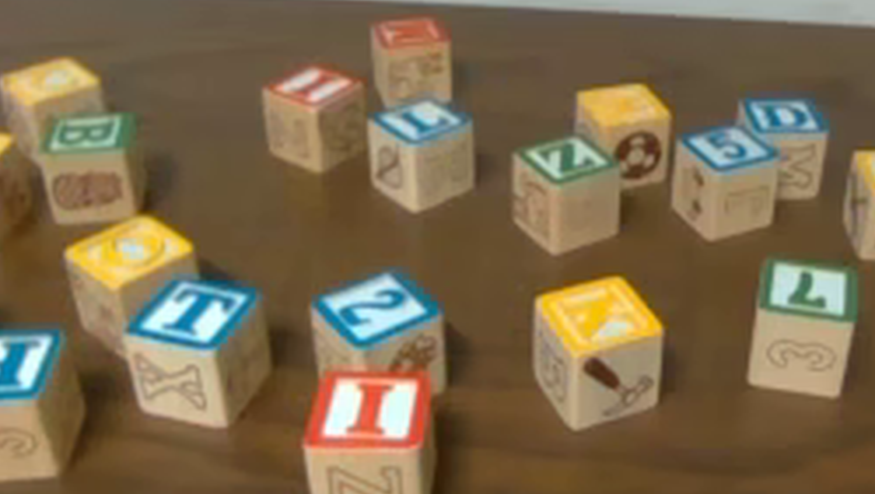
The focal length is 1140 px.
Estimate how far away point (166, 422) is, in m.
0.334
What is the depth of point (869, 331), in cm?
38.6
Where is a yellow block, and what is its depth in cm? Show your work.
Position in the image: (600, 313)
Edges: (555, 326), (643, 303)
Size in pixels = √((643 - 555)² + (326 - 303)²) = 91 px
Real size ≈ 2.7 cm
Depth = focal length × real size / size in pixels = 1140 × 2.7 / 91 = 33.8 cm
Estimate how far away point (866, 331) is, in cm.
38.6
